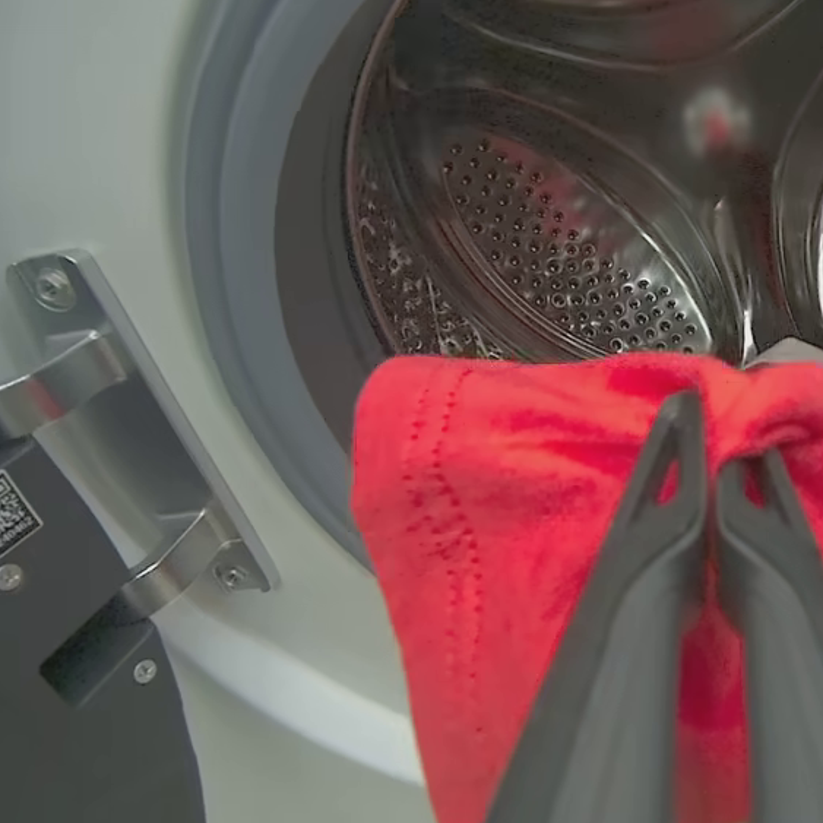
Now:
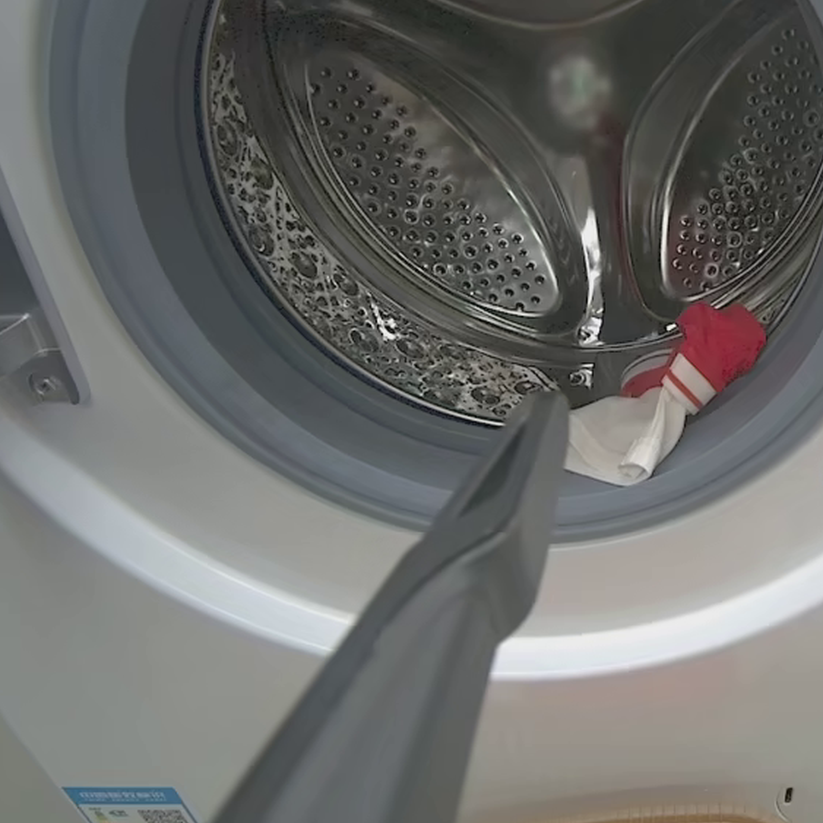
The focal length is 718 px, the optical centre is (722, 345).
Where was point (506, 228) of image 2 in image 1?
[651, 281]
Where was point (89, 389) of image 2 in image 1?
[278, 573]
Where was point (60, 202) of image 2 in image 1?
[221, 387]
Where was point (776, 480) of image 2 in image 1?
out of view
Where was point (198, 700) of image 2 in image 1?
out of view
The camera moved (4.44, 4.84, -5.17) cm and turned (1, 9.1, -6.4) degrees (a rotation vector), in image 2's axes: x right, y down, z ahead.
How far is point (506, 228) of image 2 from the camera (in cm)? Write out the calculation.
In image 1: (651, 281)
Lens distortion: small
With the camera's turn undone = (651, 281) rotated by (-1, -9.1, 6.4) degrees = (541, 278)
Shift in y = 278 - 228 = 50 px
Pixels from centre = 278 - 345 = -67 px
Depth = (focal length * move down - pixels from centre * move ahead) / shift = (718 * 4.84 - (-67) * (-5.17)) / 50 = (3475.12 - 346.39) / 50 = 3128.73 / 50 = 62.6 cm
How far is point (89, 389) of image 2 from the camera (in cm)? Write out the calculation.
In image 1: (278, 573)
Lens distortion: too large to triangulate
Depth: about 28.2 cm
